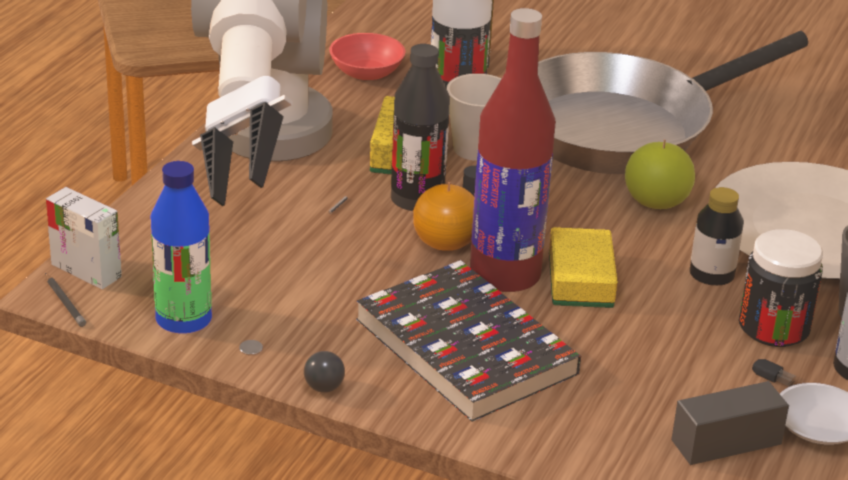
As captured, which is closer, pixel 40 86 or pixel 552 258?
pixel 552 258

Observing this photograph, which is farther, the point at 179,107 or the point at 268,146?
the point at 179,107

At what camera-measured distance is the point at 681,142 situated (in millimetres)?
2049

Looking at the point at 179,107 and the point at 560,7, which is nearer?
the point at 560,7

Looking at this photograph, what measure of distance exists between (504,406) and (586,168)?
45.0 cm

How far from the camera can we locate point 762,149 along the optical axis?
213.3 centimetres

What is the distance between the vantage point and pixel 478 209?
183.5cm

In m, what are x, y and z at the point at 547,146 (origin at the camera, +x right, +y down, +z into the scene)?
(0.123, -0.093, 1.785)

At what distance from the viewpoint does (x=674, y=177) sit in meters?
1.968

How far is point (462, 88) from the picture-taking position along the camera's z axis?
2.092 m

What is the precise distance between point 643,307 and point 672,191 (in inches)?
6.97

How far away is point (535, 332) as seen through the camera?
1.770m

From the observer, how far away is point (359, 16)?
2.377 meters

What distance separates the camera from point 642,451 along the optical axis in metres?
1.663

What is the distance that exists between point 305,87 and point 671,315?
51.6 centimetres

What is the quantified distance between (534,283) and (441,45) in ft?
1.259

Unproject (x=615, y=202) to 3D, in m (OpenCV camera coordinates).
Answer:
(0.216, -0.042, 2.021)
